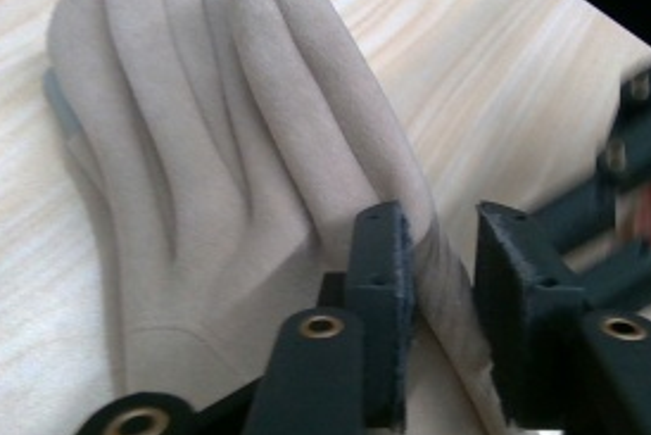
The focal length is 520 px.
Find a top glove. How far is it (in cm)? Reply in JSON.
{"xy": [200, 167], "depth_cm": 12.9}
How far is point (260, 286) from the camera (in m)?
0.114
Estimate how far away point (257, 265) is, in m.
0.115
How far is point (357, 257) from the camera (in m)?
0.086
